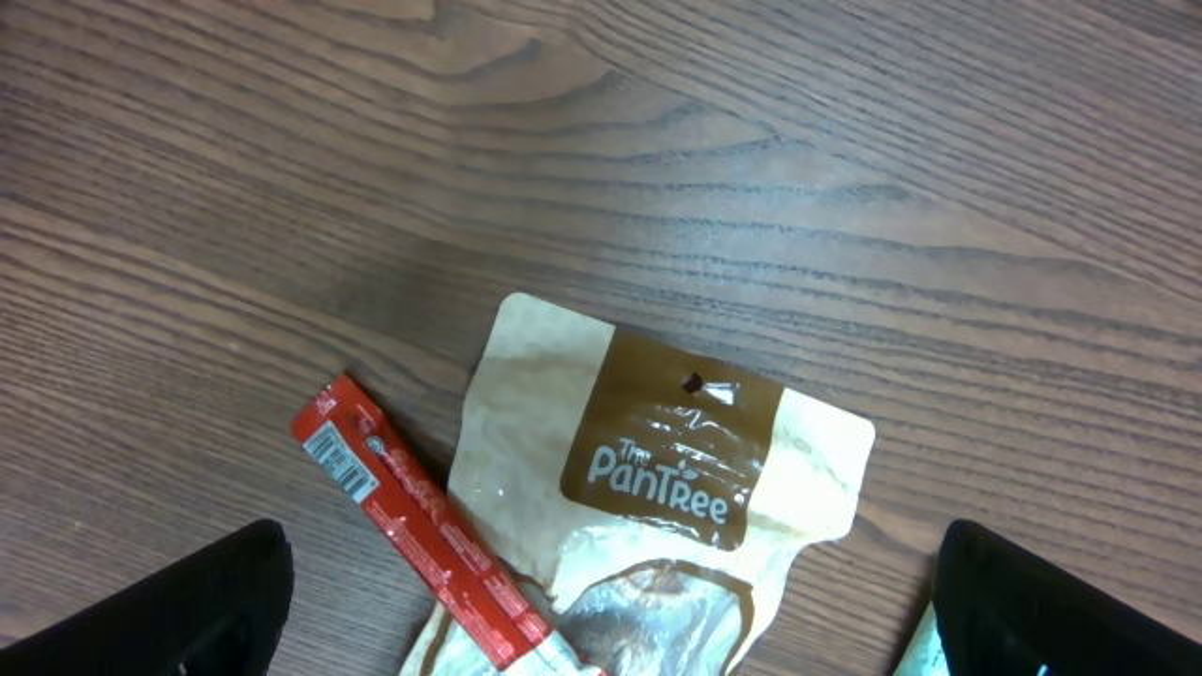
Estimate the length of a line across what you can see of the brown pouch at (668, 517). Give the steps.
Real span: about 13.4 cm
Edges: (459, 447), (791, 559)
Span in pixels = sqrt((791 - 459)^2 + (559 - 447)^2) = 350 px
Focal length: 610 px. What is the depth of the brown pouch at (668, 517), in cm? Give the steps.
Depth = focal length * real span / span in pixels = 610 * 13.4 / 350 = 23.4 cm
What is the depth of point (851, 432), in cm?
23.9
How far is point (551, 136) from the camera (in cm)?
22.3
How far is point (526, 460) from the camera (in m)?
0.222
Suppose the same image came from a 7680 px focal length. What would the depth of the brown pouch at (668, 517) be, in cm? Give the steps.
Depth = focal length * real span / span in pixels = 7680 * 13.4 / 350 = 294.0 cm
